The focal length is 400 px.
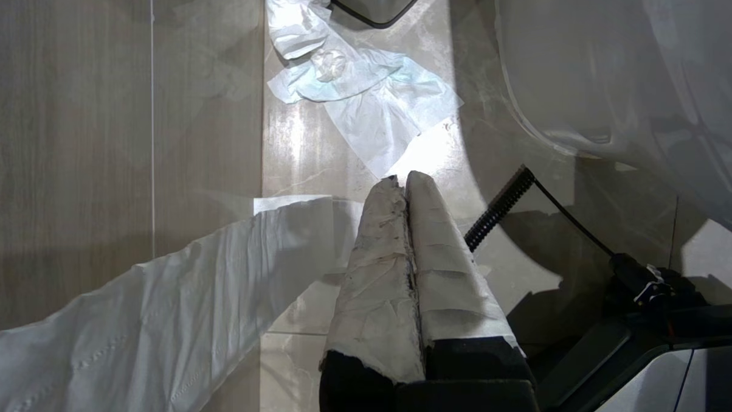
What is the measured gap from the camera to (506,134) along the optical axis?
583 mm

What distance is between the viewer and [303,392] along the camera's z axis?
0.63m

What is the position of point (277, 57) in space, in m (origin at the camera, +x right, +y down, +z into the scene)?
(-0.127, -0.213, 0.569)

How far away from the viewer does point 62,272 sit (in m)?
0.24

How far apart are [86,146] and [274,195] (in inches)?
13.53

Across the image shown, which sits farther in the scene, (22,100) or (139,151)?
(139,151)

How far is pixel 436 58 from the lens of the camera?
0.58 meters

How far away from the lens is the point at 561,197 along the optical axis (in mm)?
583

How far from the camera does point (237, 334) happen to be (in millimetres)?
230

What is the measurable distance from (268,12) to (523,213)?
467mm

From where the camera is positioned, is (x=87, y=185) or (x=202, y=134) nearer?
(x=87, y=185)

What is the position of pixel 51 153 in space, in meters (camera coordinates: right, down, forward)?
(-0.181, -0.031, 0.227)

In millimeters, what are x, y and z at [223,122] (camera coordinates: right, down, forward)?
(-167, -97, 462)

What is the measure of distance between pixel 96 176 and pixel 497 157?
1.617 feet

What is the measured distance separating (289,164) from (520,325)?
41.9 centimetres

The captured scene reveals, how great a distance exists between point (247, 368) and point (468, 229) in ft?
1.27

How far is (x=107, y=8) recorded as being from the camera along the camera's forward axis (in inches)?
10.30

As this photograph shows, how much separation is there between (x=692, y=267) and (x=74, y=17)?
2.581ft

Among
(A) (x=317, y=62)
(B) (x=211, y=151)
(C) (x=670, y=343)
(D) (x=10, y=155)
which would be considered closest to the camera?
(D) (x=10, y=155)

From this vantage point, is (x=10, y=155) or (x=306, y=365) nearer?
(x=10, y=155)

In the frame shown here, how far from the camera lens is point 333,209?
573 mm

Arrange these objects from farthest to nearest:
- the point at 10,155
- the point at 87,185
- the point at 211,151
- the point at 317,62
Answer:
the point at 317,62, the point at 211,151, the point at 87,185, the point at 10,155

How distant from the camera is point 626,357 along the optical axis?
0.36 metres
